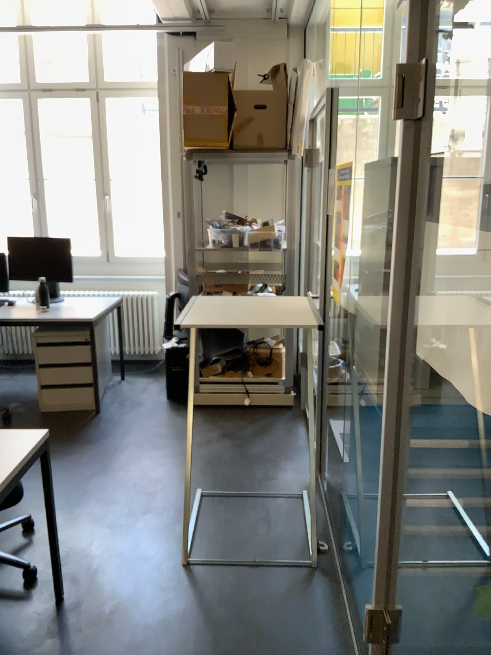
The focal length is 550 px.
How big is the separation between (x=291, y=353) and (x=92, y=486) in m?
1.77

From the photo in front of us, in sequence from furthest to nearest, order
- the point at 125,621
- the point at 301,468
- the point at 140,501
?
the point at 301,468 → the point at 140,501 → the point at 125,621

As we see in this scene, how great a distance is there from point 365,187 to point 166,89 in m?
3.09

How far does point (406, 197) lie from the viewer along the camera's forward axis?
1320 mm

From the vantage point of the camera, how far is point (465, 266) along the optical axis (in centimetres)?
96

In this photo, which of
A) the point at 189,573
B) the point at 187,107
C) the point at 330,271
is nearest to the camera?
the point at 189,573

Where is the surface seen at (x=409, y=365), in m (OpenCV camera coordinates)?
(0.42, 0.12, 1.39)

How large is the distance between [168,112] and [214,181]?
2.14 ft

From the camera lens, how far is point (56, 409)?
4.09m

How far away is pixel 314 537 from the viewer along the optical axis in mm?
2559

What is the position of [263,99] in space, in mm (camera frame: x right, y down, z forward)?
(127, -1473, 3682)

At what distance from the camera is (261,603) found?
2.19 m

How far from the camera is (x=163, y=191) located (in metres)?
4.65

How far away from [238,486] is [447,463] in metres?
1.60

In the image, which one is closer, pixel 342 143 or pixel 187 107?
pixel 342 143

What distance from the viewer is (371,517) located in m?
1.99

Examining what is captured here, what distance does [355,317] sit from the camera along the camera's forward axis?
2.11 meters

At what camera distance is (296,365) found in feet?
13.7

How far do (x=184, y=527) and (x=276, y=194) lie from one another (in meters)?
2.75

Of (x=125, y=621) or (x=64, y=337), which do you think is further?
(x=64, y=337)

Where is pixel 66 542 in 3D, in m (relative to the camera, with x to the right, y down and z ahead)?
(-0.82, 1.02, 2.54)

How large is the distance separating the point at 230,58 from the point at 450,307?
3.93 m

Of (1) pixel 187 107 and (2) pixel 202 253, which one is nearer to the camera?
(1) pixel 187 107
